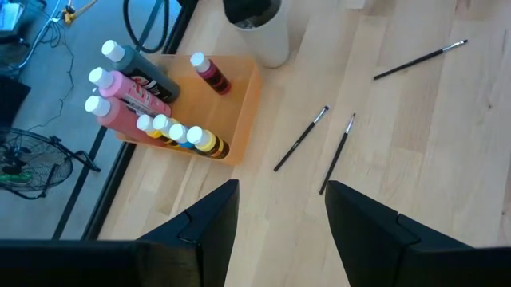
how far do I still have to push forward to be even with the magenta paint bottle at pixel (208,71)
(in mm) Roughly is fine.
Approximately 364 millimetres
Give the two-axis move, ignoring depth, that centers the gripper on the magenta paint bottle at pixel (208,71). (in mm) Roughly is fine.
96 millimetres to the left; 25 millimetres up
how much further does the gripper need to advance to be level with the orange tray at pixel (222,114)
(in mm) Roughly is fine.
Approximately 396 millimetres
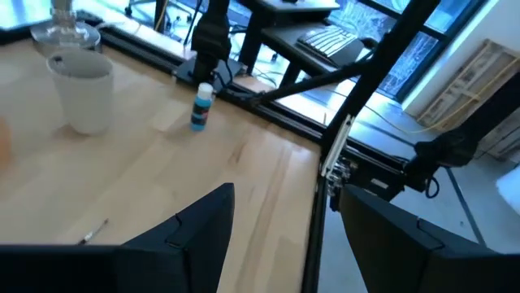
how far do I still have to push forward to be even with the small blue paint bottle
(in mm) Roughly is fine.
Approximately 422 millimetres
